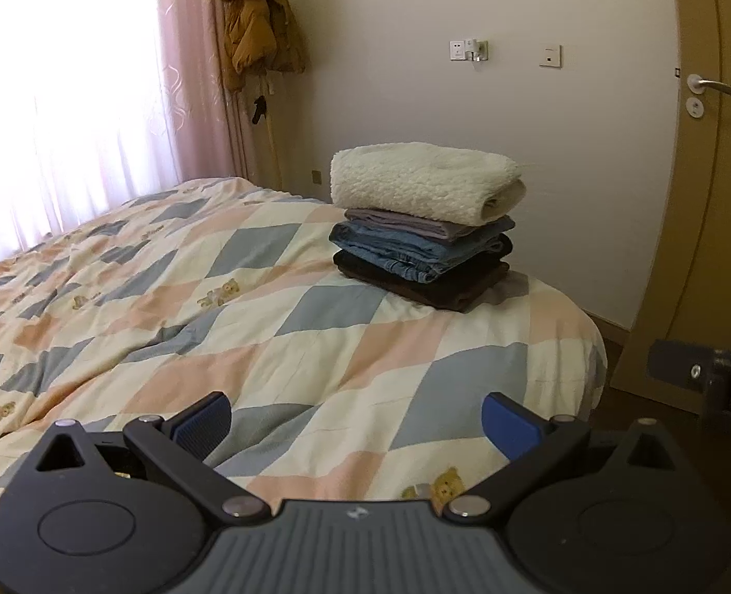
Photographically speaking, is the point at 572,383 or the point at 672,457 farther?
the point at 572,383

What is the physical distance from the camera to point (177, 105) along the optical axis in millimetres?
1711

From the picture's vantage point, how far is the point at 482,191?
1.493ft

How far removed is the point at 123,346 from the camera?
527 mm

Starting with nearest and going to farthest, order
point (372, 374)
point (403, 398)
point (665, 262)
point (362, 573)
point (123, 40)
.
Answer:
point (362, 573) → point (403, 398) → point (372, 374) → point (665, 262) → point (123, 40)

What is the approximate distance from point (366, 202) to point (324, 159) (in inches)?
66.97

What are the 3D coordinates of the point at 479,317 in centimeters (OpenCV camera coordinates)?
(16.1, 2.9, 52.9)

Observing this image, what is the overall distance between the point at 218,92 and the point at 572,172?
5.737 feet

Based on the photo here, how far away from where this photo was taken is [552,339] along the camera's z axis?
472mm

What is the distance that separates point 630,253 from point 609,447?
143.9 cm

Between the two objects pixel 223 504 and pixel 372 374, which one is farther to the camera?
pixel 372 374

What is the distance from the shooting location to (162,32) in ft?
4.813

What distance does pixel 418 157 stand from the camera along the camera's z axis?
0.563 meters

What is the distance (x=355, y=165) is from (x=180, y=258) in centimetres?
41.1

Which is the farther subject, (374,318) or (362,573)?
(374,318)

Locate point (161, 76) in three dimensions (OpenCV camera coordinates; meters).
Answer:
(-1.065, -1.164, 1.592)

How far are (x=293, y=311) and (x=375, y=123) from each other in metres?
1.483

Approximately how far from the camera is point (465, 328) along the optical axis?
1.659ft

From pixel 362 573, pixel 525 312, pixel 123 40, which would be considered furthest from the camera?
pixel 123 40

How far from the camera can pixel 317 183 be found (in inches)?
89.78

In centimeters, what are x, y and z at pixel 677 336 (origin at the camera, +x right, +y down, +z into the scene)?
(96.3, 11.8, 90.2)

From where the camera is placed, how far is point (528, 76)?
116.5 cm

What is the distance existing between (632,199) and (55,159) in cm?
243.5
